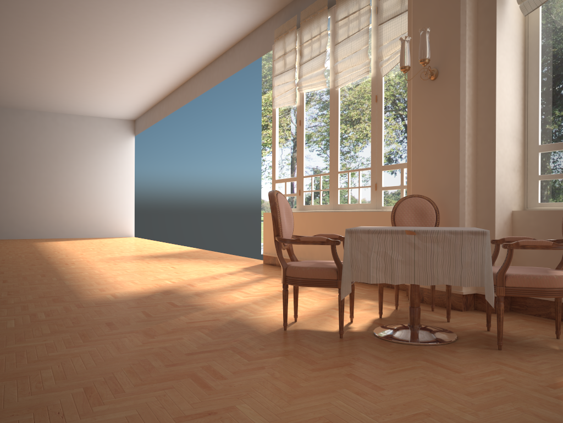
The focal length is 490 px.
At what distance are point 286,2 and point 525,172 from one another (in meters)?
4.93

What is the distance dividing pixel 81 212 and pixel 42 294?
12111 millimetres

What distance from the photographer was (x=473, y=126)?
3909mm

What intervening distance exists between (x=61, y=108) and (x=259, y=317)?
1364 centimetres

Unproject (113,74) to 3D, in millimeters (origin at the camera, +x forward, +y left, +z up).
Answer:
(11292, 3890, 3302)

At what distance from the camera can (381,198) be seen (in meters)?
5.46

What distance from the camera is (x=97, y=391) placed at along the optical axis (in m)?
2.08

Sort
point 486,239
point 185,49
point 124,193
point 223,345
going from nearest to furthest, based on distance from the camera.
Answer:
point 486,239 → point 223,345 → point 185,49 → point 124,193

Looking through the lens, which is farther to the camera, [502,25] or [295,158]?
[295,158]

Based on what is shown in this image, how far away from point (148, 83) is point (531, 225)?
1041 cm

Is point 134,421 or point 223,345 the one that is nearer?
point 134,421

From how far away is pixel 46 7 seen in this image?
765cm

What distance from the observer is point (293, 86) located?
705 cm

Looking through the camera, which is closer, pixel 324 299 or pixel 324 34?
pixel 324 299

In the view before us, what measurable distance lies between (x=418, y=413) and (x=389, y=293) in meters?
2.92

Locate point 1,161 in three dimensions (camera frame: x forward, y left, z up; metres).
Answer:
(14.80, 8.51, 1.69)

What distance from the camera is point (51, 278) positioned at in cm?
573

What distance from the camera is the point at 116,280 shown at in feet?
18.4

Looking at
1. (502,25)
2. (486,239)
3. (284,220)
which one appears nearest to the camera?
(486,239)

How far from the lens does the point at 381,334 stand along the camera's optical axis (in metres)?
3.04

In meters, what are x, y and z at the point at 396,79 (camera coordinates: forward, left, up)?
(5.26, -1.24, 1.49)

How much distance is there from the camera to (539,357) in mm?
2617

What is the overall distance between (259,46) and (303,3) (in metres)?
1.45
